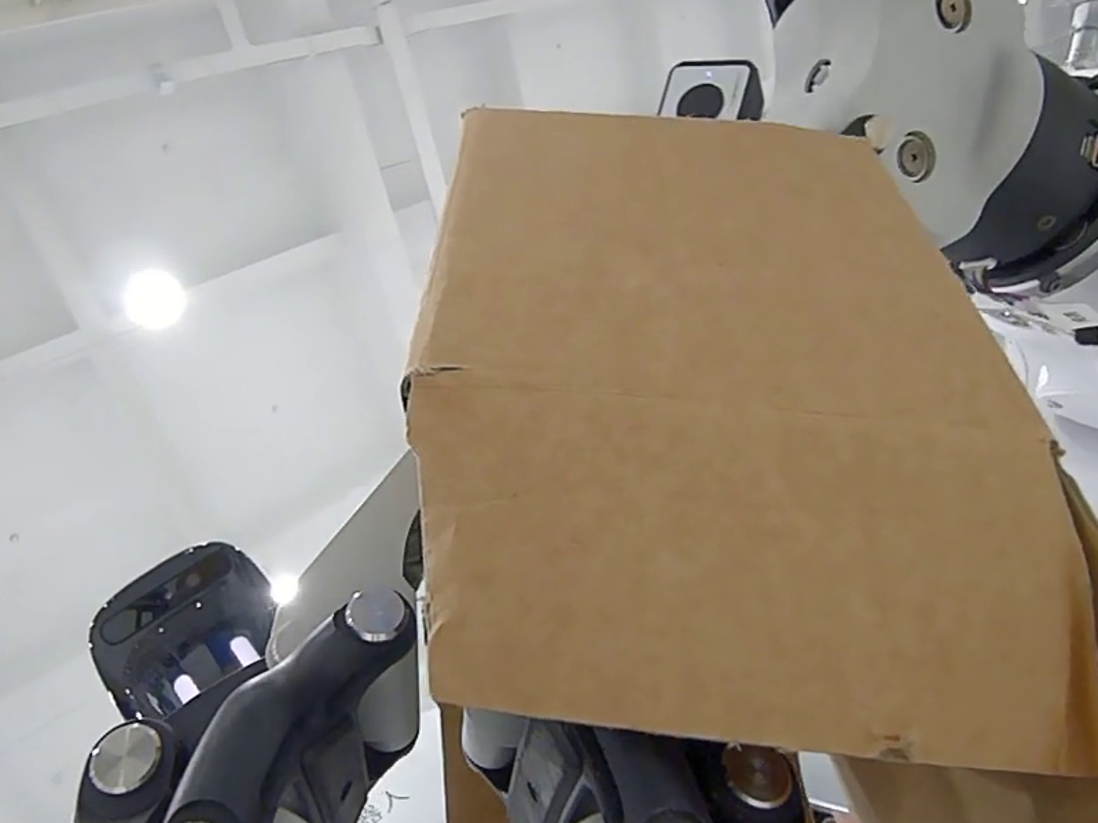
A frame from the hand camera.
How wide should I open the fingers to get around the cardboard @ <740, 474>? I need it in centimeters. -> 7.2
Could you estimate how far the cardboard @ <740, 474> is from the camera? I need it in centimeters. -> 7.1
